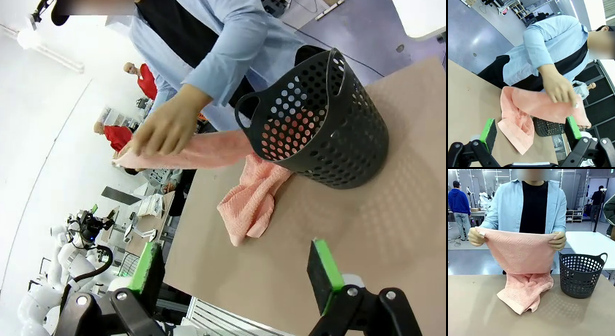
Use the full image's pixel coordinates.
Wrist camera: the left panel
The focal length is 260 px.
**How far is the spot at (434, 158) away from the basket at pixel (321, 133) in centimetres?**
About 23.4 cm

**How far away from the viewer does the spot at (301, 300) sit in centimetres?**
About 48.9 cm

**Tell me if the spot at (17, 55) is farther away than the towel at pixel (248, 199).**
Yes

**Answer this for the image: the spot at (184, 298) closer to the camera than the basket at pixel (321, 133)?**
No

